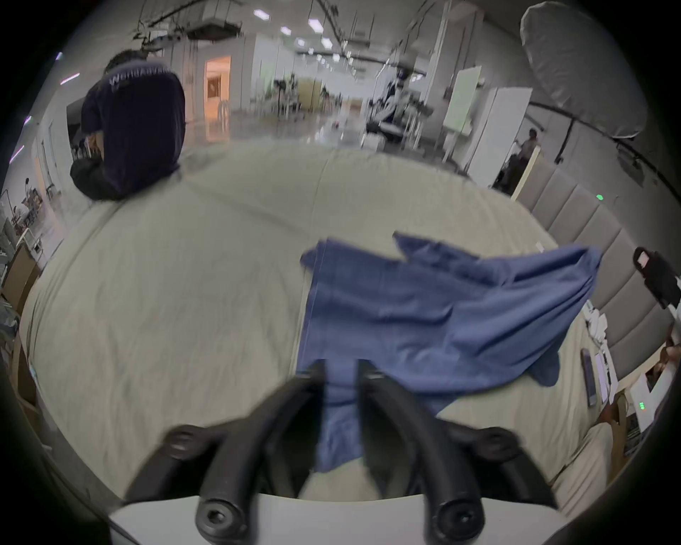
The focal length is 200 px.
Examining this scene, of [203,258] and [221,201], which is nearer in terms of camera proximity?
[203,258]

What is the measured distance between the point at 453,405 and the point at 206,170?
30.39 inches

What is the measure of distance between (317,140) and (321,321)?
3278mm

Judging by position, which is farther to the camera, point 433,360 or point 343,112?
point 343,112

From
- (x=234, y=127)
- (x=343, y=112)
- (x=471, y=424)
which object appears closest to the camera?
(x=471, y=424)

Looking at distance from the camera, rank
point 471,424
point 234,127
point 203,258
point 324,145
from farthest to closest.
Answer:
point 234,127 → point 324,145 → point 203,258 → point 471,424

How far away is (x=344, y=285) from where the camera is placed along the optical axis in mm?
266

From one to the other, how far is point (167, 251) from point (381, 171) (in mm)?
631

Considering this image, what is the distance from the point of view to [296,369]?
187mm

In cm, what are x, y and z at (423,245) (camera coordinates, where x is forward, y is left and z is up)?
(34.5, -15.0, 5.1)

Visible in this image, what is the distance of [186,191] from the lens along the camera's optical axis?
0.39 m

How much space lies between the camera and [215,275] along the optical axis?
24.4 cm

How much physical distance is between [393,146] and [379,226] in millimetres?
3656

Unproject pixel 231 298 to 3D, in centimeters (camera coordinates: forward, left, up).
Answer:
(22.6, 13.6, -3.1)

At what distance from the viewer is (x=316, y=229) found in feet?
1.11

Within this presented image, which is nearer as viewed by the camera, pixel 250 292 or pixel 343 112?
pixel 250 292

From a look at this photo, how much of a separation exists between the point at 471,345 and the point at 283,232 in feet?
1.06

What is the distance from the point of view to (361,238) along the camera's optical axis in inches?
13.42

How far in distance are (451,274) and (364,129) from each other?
4330 mm

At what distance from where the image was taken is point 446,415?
0.552 ft

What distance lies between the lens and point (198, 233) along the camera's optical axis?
0.29m

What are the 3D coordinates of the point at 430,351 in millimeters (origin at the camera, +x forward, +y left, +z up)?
(217, -108, -94)

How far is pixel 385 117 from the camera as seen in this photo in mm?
2960
